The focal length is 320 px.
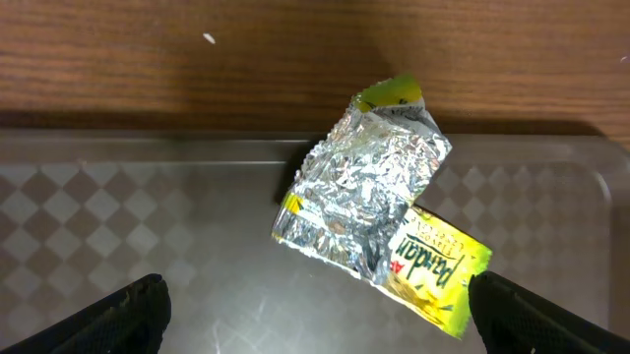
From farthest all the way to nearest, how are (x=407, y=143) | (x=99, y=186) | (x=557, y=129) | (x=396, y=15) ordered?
(x=557, y=129) > (x=396, y=15) > (x=99, y=186) > (x=407, y=143)

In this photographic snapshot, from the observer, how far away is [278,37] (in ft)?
0.563

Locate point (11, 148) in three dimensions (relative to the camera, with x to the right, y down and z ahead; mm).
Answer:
(-143, -14, 148)

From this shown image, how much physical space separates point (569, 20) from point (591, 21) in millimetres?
16

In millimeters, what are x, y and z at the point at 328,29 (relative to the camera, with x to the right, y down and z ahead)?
(6, -82, 176)

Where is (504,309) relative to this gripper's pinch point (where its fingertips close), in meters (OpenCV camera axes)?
(0.046, -0.002, -0.020)

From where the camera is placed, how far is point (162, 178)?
163mm

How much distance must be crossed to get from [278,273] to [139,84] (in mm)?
123

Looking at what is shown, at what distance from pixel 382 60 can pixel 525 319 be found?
0.494 feet

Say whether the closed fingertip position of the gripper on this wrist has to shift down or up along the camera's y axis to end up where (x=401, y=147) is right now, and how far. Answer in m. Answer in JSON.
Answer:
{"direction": "up", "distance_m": 0.047}

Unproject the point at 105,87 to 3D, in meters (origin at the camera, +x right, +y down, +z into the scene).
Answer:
(-0.105, -0.045, 0.158)

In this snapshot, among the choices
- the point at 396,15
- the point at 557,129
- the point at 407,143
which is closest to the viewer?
the point at 407,143

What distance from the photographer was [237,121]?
6.67 inches

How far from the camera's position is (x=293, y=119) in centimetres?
17.5

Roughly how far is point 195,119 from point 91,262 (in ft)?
0.291

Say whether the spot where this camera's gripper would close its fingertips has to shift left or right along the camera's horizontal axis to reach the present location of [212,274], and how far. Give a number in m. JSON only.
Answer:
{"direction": "left", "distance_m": 0.055}

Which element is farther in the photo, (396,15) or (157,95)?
(396,15)

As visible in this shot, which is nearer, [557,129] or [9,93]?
[9,93]

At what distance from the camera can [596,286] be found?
8.52 inches

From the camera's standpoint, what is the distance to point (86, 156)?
6.13 inches

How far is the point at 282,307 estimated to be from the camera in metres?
0.178

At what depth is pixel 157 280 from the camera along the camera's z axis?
3.67 inches

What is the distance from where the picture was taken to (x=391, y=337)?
19.1cm

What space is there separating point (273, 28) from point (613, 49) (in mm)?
225

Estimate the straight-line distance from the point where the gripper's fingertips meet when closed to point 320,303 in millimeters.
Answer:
95

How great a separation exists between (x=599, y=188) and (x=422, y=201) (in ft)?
0.428

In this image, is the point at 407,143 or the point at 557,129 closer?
the point at 407,143
